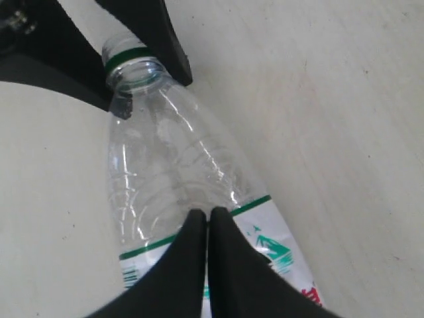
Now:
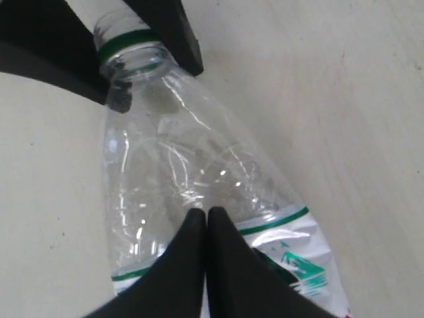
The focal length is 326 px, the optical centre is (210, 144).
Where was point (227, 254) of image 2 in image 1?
on the gripper
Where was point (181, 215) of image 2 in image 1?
[184, 212]
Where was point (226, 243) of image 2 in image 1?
on the gripper
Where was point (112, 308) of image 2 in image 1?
on the gripper
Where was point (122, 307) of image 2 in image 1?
on the gripper
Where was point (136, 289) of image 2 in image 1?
on the gripper
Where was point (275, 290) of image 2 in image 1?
on the gripper
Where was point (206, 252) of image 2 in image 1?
on the gripper
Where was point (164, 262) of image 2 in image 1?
on the gripper
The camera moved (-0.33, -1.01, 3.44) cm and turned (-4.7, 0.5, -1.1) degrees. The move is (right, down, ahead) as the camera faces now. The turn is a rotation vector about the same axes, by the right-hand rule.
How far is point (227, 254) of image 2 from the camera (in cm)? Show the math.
In image 1: it moves with the camera, so can't triangulate
Depth by eye ≈ 8.5 cm
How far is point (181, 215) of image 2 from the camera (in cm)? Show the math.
In image 1: (184, 212)
Lens distortion: small
With the camera's turn undone = (184, 212) rotated by (4.7, -0.5, 1.1) degrees = (180, 184)
Disparity in y = 184 - 215 = -31 px
Pixels from centre = 184 - 144 = 40 px
Depth = (focal length × move down - pixels from centre × move ahead) / disparity = (326 × (-1.01) - 40 × 3.44) / (-31) = (-329.26 - 137.6) / (-31) = -466.86 / (-31) = 15.1 cm
